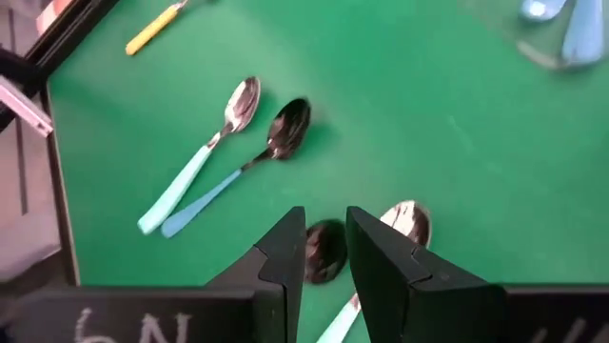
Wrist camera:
> If I drew a straight line from the dark spoon bowl @ (x=326, y=256) to the spot at pixel (x=471, y=163), how long would it be (cm)? Reply in plain English.
~11.9 cm
> Range to the dark spoon bowl @ (x=326, y=256) (cm)? Reply in plain English.
Around 22.1 cm.
> i need the depth for the spot at pixel (x=176, y=280)
Answer in cm. Reply in plain English.
I'd say 30.0 cm.
